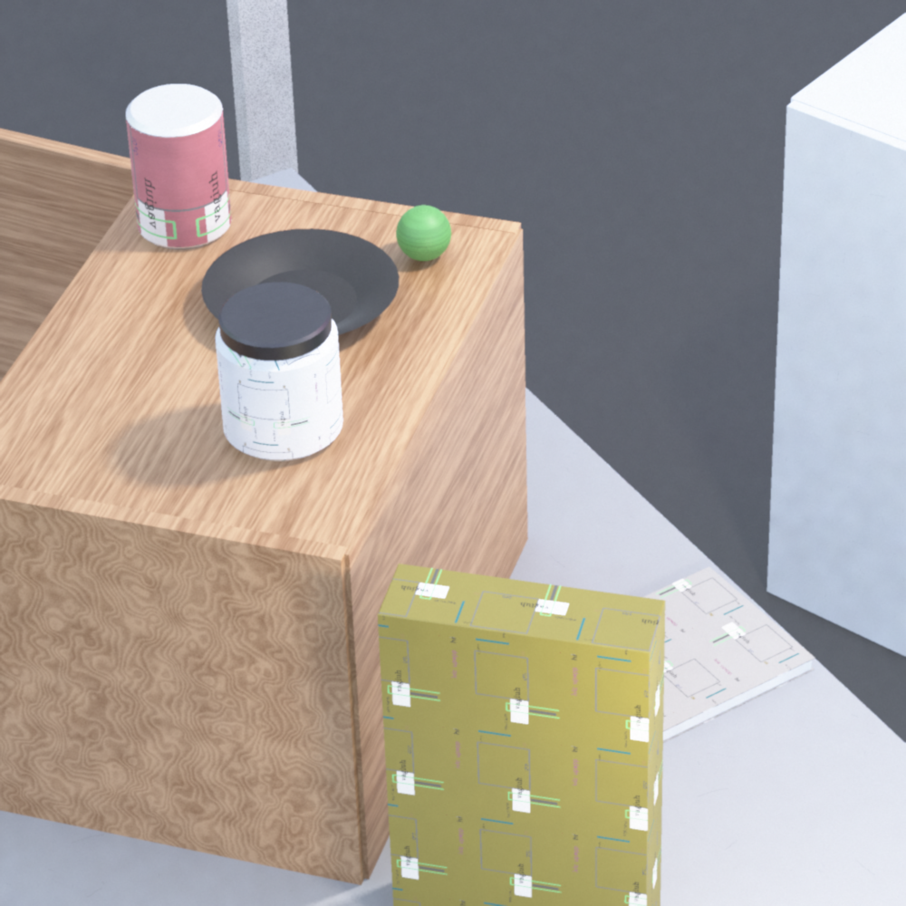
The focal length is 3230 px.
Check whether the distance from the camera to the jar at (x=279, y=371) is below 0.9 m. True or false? False.
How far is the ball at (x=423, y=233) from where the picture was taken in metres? Around 2.5 m.
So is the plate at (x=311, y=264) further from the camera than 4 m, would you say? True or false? False.
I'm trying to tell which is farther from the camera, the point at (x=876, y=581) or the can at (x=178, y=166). The point at (x=876, y=581).
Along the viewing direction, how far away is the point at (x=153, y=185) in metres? Around 2.5 m.
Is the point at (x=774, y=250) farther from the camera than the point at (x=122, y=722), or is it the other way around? The point at (x=774, y=250).
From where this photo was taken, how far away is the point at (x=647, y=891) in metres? Around 2.3 m.
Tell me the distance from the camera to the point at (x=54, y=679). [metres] Around 2.4 m.
